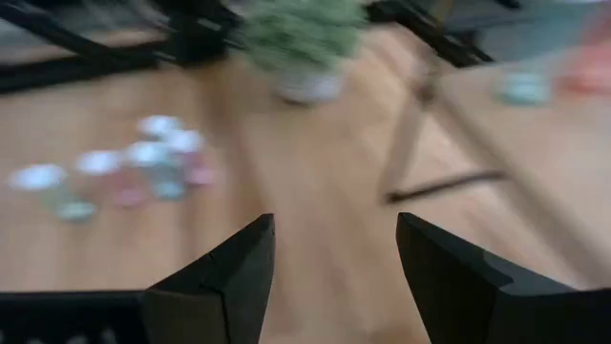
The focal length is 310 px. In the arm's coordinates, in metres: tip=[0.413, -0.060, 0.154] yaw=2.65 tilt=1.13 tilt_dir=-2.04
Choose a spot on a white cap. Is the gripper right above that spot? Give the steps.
White cap: pixel (39, 177)
Where the gripper would land: below the picture
Offset right in the picture: about -0.258 m
Offset up in the picture: about 0.123 m
Picture right, in the arm's axes = (cos(yaw), sin(yaw)) = (cos(2.65), sin(2.65)) = (-0.882, 0.472)
Picture up, in the arm's axes = (-sin(yaw), cos(yaw)) = (-0.472, -0.882)
Move = offset right * picture right + offset up * picture up = -0.258 * (-0.882, 0.472) + 0.123 * (-0.472, -0.882) = (0.170, -0.230) m
New position = tip + move = (0.413, -0.060) + (0.170, -0.230) = (0.583, -0.290) m
Distance to move = sqrt(0.170^2 + (-0.230)^2) = 0.286 m
Lined up (within 0.02 m)? 0.286 >= 0.02, so no
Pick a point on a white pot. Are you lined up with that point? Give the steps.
White pot: pixel (306, 87)
Where the gripper would land: below the picture
Offset right in the picture: about -0.023 m
Offset up in the picture: about 0.282 m
Picture right, in the arm's axes = (cos(yaw), sin(yaw)) = (cos(2.65), sin(2.65)) = (-0.882, 0.472)
Picture up, in the arm's axes = (-sin(yaw), cos(yaw)) = (-0.472, -0.882)
Move = offset right * picture right + offset up * picture up = -0.023 * (-0.882, 0.472) + 0.282 * (-0.472, -0.882) = (-0.113, -0.260) m
New position = tip + move = (0.413, -0.060) + (-0.113, -0.260) = (0.300, -0.320) m
Distance to move = sqrt((-0.113)^2 + (-0.260)^2) = 0.283 m
Lined up (within 0.02 m)? 0.283 >= 0.02, so no
